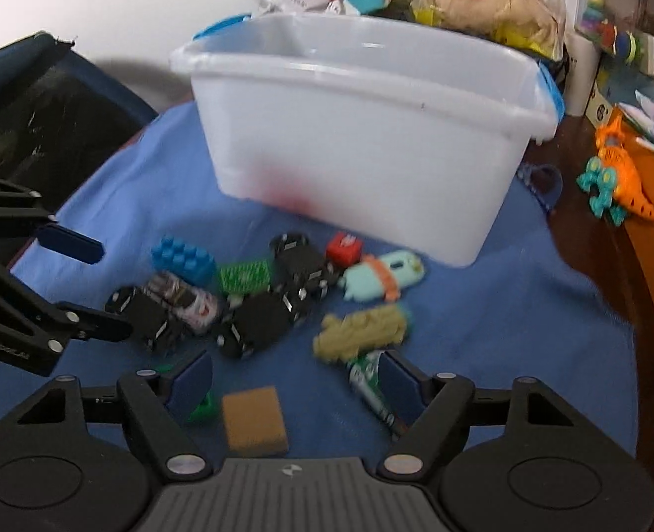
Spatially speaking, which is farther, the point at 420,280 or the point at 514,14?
the point at 514,14

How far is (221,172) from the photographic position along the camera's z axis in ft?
0.990

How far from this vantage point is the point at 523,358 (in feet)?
0.718

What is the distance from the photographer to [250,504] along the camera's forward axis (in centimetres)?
4.6

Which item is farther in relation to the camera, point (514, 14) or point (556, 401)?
point (514, 14)

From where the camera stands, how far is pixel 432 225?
0.825ft

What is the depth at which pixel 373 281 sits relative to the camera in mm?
246

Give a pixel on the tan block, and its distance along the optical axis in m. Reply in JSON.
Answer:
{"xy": [255, 420], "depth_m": 0.168}

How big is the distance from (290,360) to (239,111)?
173 mm

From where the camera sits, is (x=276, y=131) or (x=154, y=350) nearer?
(x=154, y=350)

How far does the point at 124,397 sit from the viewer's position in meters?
0.074

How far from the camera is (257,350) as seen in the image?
221mm

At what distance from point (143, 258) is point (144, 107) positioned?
23.41 inches

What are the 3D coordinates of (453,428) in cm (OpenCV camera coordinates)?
(2.7, 3.4, 7.0)

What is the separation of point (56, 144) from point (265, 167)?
0.555 m

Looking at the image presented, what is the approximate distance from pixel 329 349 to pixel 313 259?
7.0 centimetres

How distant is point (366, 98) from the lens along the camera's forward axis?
0.198 metres

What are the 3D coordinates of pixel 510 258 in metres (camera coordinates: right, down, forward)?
(0.150, -0.007, 0.275)
